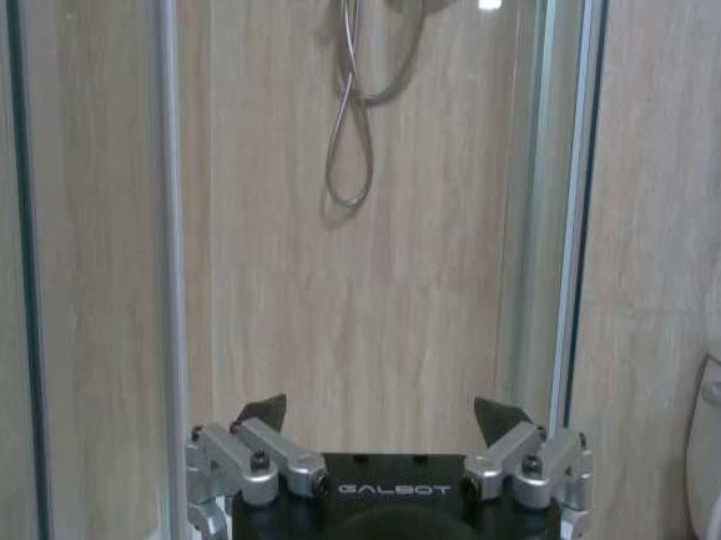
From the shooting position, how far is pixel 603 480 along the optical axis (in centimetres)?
93.7

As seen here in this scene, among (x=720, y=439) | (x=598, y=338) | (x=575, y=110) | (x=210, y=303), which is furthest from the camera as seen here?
(x=210, y=303)

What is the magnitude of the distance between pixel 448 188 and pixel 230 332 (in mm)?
623

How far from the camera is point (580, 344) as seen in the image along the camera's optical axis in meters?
0.931

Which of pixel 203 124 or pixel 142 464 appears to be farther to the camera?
pixel 203 124

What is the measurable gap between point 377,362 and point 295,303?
0.773 ft

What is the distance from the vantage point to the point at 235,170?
103.8 cm

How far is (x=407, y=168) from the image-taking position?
965mm

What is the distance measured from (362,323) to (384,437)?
0.220 m

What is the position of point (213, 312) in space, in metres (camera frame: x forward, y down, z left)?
(1.076, 0.084, 0.393)

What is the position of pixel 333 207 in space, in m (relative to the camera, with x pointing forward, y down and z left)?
(1.000, -0.115, 0.069)

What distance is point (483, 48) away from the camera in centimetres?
92.3

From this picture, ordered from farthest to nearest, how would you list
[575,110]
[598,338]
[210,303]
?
1. [210,303]
2. [598,338]
3. [575,110]

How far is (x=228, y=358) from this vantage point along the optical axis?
107.6 centimetres

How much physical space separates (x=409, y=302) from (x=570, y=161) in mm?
496

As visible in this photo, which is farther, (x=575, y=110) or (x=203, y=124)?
(x=203, y=124)

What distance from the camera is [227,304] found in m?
1.067

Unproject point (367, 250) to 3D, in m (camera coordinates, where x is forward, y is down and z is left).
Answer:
(0.991, -0.037, -0.014)

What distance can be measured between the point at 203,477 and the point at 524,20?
0.982 metres

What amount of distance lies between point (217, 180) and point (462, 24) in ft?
2.168

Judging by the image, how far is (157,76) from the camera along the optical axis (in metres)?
0.286

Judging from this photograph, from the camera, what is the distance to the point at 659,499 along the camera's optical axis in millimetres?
915

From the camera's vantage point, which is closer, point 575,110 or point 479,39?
point 575,110
